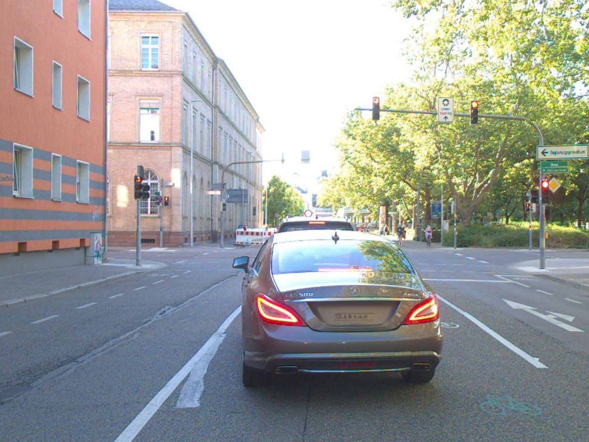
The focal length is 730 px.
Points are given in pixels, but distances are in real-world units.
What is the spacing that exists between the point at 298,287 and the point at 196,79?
4605 centimetres

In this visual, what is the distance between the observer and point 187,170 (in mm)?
47180

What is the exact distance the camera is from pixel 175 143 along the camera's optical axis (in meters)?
45.1

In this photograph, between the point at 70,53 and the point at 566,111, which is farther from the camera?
the point at 566,111

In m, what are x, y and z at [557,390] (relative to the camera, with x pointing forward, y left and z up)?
(6.75, -2.48, -1.53)

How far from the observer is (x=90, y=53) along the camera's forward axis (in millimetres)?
26430

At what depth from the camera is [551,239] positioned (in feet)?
156

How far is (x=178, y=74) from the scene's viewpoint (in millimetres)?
45101

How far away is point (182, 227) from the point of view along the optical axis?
45.5 meters

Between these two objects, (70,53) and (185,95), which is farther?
(185,95)

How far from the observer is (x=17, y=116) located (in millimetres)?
20313

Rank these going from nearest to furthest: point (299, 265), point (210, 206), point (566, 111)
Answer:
1. point (299, 265)
2. point (566, 111)
3. point (210, 206)

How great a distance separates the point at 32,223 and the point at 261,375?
16744 mm

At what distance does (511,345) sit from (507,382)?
221cm

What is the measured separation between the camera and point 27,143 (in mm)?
21050

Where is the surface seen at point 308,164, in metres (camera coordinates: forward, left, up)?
(48.50, -0.91, 3.58)

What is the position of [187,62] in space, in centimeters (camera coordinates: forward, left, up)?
(4767, 685, 967)

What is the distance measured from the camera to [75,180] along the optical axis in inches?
980

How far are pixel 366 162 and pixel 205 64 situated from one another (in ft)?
81.5

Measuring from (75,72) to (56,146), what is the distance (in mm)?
2987

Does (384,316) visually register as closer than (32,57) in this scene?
Yes

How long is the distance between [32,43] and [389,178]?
49998 mm

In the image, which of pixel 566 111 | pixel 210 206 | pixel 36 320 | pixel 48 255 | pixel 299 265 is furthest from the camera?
pixel 210 206
